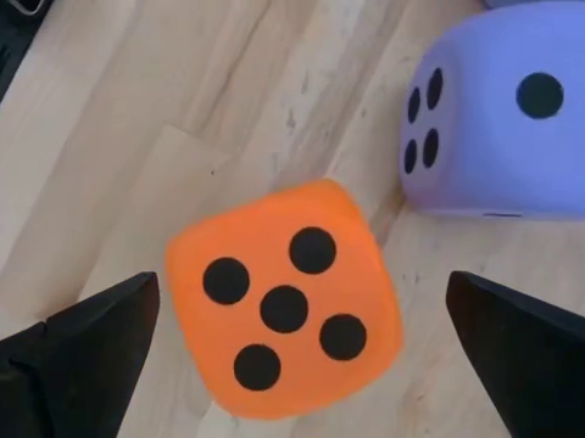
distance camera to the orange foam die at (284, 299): 0.140 m
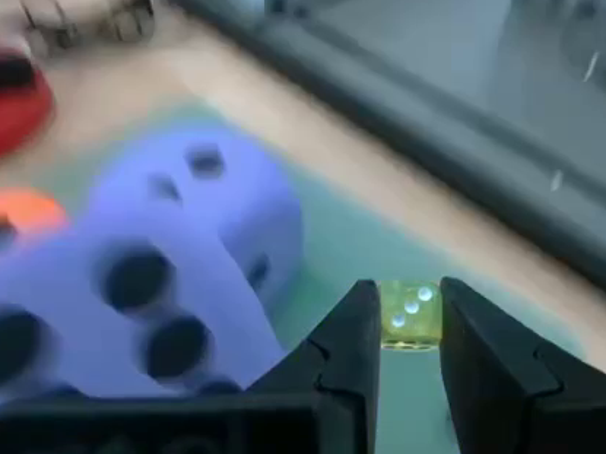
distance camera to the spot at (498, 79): 1.576 m
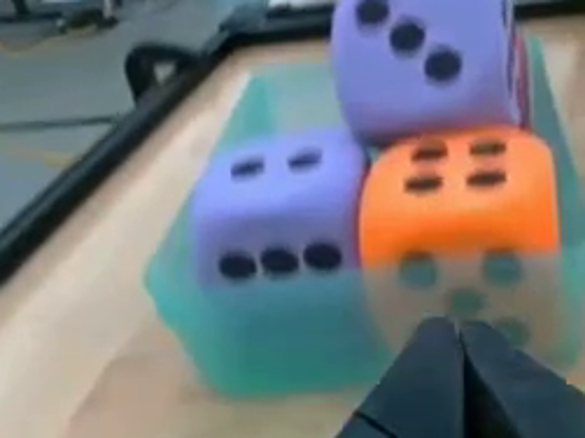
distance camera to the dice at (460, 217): 0.282 m
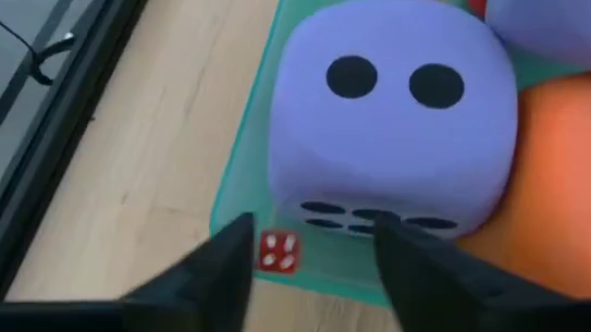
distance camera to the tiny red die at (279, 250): 0.123 m
